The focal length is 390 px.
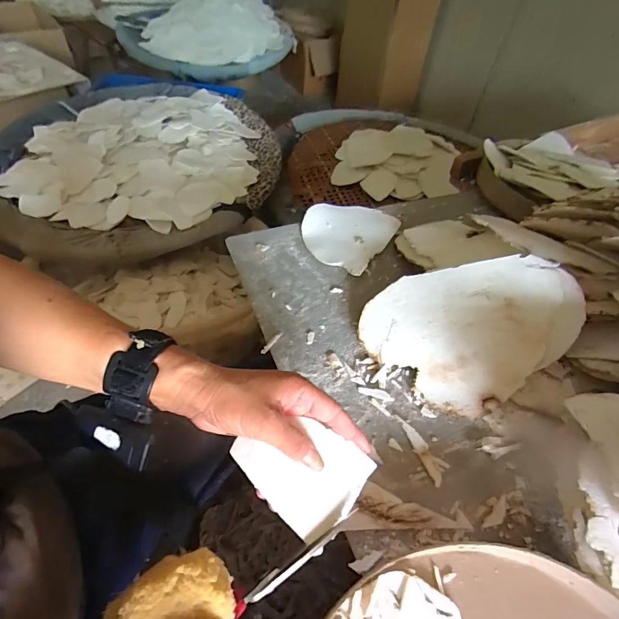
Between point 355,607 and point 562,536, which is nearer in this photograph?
point 355,607

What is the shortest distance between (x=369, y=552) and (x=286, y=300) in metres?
0.292

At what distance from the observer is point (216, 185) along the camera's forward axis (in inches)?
42.28

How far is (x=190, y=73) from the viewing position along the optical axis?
6.594 feet

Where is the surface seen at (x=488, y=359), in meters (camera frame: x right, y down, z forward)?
(0.194, 0.054, 0.425)

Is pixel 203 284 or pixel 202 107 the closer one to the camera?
pixel 203 284

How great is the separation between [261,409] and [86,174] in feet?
3.567

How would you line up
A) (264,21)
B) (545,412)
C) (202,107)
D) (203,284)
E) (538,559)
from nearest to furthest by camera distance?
(538,559)
(545,412)
(203,284)
(202,107)
(264,21)

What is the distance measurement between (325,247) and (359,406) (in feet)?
0.796

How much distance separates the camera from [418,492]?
370mm

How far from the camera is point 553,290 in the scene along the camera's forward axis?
16.53 inches

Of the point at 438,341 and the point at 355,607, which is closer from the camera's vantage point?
the point at 355,607

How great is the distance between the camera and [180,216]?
1017 mm

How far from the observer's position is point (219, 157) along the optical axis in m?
1.158

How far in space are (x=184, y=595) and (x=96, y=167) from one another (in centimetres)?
119.9

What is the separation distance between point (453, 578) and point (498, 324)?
24.6 cm

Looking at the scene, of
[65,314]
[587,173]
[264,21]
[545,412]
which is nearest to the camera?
[65,314]

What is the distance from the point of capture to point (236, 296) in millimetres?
1053

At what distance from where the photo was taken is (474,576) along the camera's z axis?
0.319 m

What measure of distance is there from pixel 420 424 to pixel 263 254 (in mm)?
310

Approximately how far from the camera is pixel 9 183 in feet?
3.647

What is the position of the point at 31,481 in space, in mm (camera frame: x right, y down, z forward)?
(-213, 132, 301)

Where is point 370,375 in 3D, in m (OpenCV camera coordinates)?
(0.069, 0.074, 0.443)
